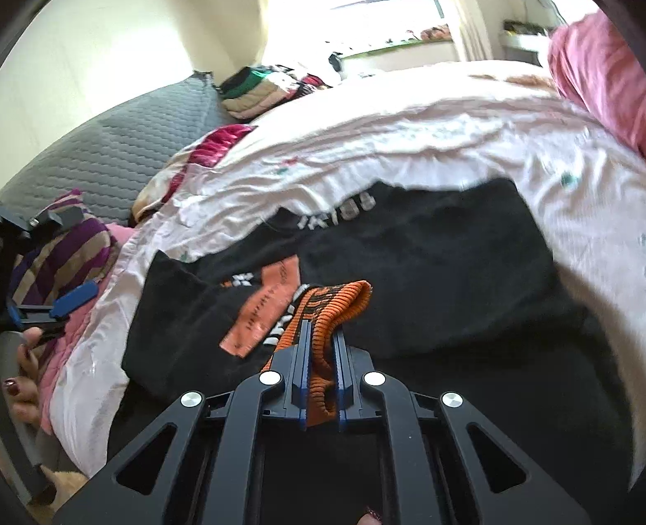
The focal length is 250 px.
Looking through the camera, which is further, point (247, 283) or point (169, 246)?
point (169, 246)

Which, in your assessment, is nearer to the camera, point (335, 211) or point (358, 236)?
point (358, 236)

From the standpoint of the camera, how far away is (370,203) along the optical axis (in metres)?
0.279

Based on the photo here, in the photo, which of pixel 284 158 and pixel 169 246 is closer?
pixel 169 246

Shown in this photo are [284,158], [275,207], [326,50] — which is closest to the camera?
[275,207]

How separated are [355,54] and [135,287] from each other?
2.810m

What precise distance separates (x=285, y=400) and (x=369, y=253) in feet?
0.572

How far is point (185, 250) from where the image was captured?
40.4 centimetres

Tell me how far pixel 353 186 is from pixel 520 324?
284mm

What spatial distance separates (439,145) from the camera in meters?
0.330

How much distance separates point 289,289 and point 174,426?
0.174m

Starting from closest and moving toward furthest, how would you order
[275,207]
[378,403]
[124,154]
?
[378,403] < [275,207] < [124,154]

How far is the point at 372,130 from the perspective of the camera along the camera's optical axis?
46.9 cm

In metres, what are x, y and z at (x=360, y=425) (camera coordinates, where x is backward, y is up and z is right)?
(-0.065, -0.049, 0.012)

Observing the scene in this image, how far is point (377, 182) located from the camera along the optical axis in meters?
0.291

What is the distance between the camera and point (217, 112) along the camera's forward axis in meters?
1.465

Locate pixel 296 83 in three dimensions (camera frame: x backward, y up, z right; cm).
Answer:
(-158.9, 137.5, -20.3)

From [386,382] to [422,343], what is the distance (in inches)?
3.32

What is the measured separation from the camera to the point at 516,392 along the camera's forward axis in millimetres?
96

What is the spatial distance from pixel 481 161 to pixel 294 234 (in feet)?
0.851

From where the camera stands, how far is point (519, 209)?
16.8 cm

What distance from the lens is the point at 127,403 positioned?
0.552 feet

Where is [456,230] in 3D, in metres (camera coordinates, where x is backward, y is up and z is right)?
(-0.197, 0.028, 0.116)
